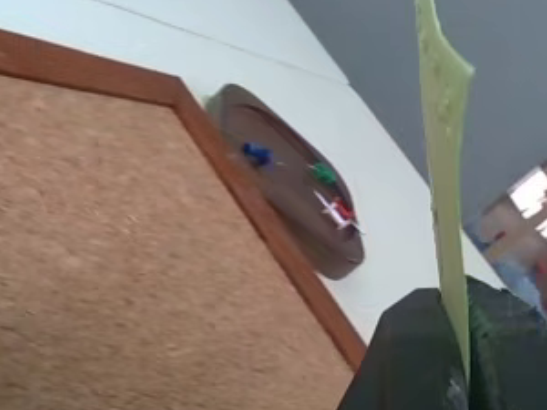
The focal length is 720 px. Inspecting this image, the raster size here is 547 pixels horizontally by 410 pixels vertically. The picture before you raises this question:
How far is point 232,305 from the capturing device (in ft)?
0.73

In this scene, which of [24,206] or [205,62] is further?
[205,62]

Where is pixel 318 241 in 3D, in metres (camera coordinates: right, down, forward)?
(0.020, 0.016, 0.314)

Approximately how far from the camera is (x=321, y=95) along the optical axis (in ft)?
1.81

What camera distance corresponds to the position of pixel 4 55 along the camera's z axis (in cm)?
22.1

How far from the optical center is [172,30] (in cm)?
38.4

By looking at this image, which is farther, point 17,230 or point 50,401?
point 17,230

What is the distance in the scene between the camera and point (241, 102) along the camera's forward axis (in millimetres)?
354

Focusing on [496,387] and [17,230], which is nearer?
[496,387]

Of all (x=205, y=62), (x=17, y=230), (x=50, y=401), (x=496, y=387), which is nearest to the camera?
(x=496, y=387)

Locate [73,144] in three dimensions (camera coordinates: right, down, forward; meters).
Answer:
(-0.057, -0.017, 0.220)

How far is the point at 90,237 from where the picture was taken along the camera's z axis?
195mm

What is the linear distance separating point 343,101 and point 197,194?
36.3 centimetres

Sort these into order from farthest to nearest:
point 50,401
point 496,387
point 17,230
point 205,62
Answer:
point 205,62 > point 17,230 > point 50,401 > point 496,387

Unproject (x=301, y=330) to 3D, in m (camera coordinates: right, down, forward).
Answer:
(0.010, 0.043, 0.243)

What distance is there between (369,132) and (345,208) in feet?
0.81

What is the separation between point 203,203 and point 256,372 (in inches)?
2.75

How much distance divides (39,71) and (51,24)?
0.07 meters

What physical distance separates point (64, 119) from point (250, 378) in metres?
0.10

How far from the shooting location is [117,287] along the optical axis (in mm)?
189

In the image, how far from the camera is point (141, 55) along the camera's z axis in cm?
33.7

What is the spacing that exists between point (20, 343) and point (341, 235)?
200mm

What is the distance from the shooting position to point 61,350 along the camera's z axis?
0.524 feet
